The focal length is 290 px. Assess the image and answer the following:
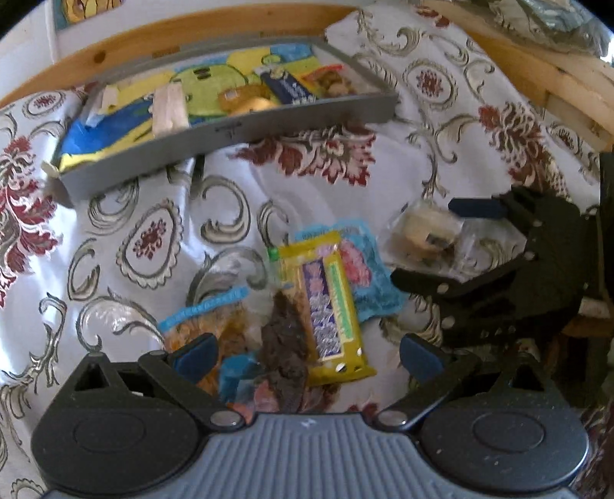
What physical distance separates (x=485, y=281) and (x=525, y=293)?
0.025m

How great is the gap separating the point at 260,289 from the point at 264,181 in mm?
94

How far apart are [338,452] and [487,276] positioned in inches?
5.38

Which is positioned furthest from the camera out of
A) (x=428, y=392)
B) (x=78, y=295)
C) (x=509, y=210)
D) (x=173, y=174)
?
(x=173, y=174)

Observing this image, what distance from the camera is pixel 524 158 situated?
21.6 centimetres

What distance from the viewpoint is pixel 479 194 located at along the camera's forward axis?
9.59 inches

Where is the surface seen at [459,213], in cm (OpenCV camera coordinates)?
(13.3, -4.7, 22.4)

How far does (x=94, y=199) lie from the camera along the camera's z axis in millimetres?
210

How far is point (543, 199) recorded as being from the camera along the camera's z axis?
168 millimetres

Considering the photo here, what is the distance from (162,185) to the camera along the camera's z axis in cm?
22.1

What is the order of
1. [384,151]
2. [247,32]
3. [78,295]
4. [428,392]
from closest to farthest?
[428,392] → [78,295] → [384,151] → [247,32]

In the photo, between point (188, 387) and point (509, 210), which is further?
point (509, 210)

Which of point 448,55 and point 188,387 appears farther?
point 448,55

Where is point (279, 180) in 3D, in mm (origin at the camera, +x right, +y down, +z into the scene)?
(-26, -73, 234)

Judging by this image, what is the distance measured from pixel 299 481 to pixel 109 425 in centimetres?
4.5

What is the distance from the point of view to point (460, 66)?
247 mm

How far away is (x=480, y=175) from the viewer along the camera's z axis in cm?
24.6

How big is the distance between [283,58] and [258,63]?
0.137 ft

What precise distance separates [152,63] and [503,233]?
1.655 feet

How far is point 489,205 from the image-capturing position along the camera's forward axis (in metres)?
0.202

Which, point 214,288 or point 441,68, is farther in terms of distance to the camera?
point 441,68

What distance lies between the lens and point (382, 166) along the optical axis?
0.245 m

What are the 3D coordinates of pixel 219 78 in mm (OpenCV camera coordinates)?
(-123, -255, 310)
